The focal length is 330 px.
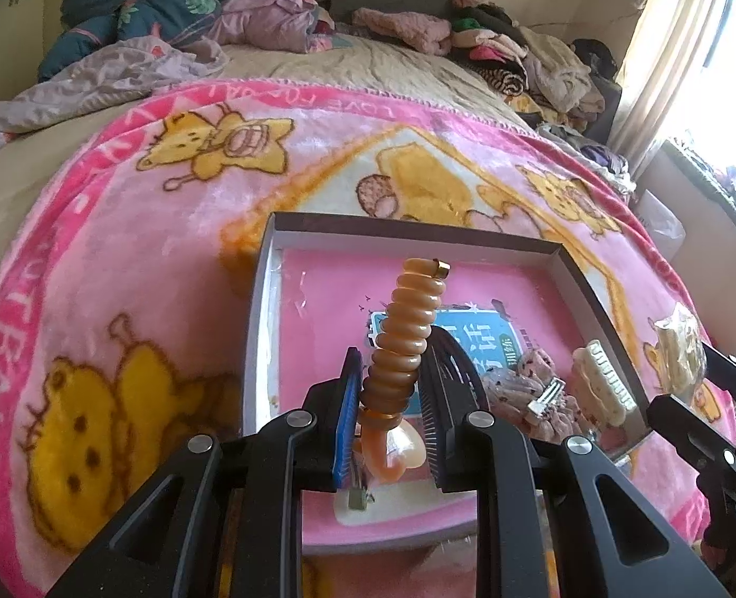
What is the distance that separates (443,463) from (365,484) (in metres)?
0.103

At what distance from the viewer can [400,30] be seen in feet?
3.628

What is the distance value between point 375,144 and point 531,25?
2095mm

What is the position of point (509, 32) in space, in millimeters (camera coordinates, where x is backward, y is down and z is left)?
(-1145, -1374, -715)

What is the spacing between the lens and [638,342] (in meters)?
0.291

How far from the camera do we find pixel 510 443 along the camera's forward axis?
67mm

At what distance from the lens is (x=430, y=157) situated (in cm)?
43.8

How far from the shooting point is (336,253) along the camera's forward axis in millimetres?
273

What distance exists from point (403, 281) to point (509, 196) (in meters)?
0.391

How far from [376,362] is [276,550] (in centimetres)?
7.3

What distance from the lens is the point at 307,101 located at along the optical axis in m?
0.479

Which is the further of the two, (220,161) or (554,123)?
(554,123)

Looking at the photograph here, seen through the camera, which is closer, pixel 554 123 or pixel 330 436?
pixel 330 436

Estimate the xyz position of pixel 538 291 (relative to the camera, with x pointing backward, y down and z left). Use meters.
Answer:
(-0.305, -0.006, -0.177)

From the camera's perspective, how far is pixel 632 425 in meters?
0.202

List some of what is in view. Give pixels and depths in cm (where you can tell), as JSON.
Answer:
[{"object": "amber beaded bracelet", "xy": [407, 334]}, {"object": "floral scrunchie", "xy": [526, 387], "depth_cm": 20.1}, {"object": "pink-lined box", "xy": [262, 324]}, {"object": "blue card", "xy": [473, 334], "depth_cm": 24.7}, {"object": "pink cartoon blanket", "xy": [125, 271], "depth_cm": 21.2}, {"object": "dark hair clip", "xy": [455, 361], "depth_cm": 20.4}]

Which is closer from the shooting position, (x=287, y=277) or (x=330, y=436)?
(x=330, y=436)

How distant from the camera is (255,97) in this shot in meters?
0.430
